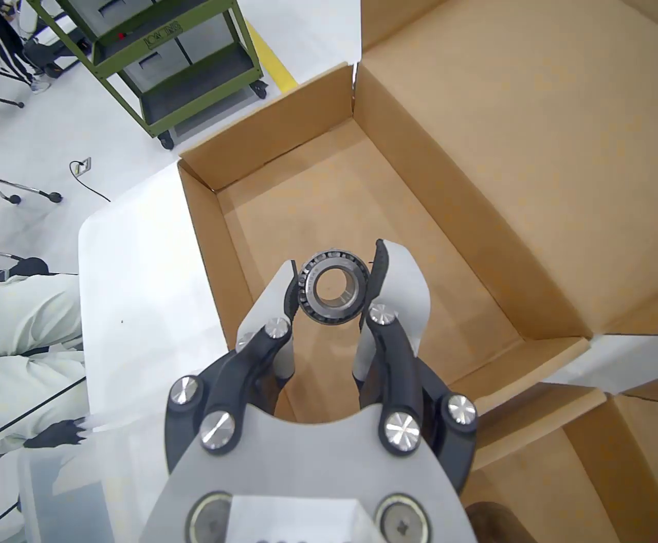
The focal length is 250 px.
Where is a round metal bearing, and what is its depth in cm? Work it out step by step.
Location: (339, 310)
Endpoints: (325, 324), (338, 250)
Apparent span = sqrt((338 - 325)^2 + (324 - 250)^2) = 75 px
Actual span: about 3.6 cm
Depth = focal length * actual span / apparent span = 250 * 3.6 / 75 = 12.0 cm
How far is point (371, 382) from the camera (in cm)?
8.1
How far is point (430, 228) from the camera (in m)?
0.234
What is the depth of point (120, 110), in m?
1.500
